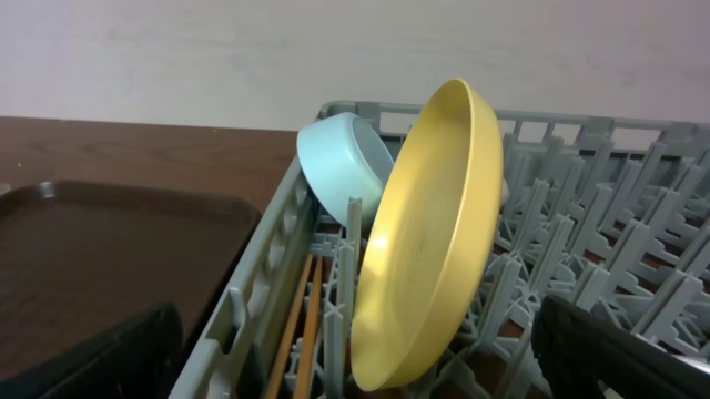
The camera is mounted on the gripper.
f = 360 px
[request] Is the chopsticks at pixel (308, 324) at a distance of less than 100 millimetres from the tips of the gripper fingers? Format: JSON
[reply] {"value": false}
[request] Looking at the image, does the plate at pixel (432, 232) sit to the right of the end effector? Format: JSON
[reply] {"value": true}
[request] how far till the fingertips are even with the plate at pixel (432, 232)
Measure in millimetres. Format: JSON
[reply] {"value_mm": 139}
